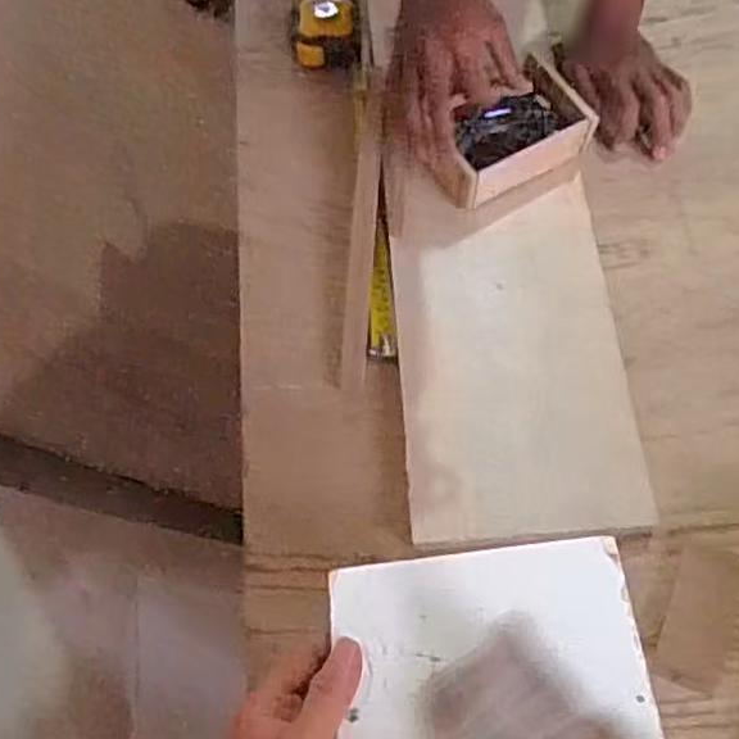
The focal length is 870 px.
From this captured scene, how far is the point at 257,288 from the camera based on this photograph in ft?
2.590

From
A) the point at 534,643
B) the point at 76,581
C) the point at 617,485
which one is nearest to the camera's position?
the point at 534,643

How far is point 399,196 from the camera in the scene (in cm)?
82.0

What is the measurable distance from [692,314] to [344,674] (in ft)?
1.676

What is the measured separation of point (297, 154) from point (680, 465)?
0.469 m

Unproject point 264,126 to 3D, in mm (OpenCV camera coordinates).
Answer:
(-108, -252, 903)

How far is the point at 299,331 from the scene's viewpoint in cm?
77.1

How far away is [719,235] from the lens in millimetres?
833

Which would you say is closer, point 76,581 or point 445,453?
point 445,453

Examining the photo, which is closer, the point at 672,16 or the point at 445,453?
the point at 445,453

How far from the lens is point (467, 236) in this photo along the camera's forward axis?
0.808 meters

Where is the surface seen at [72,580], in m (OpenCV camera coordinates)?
(-0.376, 0.267, 1.097)

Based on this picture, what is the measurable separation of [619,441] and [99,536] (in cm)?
73.5

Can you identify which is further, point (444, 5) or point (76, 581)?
point (76, 581)

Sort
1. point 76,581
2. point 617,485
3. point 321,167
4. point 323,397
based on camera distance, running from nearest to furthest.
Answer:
point 617,485 → point 323,397 → point 321,167 → point 76,581

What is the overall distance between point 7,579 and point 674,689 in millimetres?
761

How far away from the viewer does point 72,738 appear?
103.2 cm

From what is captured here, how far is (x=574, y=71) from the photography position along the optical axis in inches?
34.68

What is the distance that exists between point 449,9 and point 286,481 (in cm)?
42.7

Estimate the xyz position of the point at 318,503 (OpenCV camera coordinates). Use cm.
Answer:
(-4.2, 11.0, 71.1)

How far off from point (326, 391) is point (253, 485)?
0.103 m

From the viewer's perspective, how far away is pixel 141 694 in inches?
43.99

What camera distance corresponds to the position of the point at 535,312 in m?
0.761
